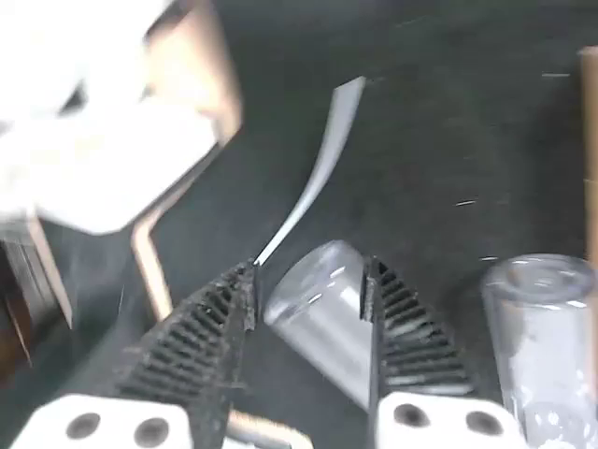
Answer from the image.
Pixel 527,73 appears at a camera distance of 16.9 cm.
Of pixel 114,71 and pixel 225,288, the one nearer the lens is pixel 225,288.
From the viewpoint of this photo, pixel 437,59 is 16.8 cm away.
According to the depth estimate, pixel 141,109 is 16.4 cm from the camera.
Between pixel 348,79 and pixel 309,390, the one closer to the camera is pixel 348,79.
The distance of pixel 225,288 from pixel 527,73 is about 14.5 cm.
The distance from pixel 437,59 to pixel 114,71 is 12.5 cm.
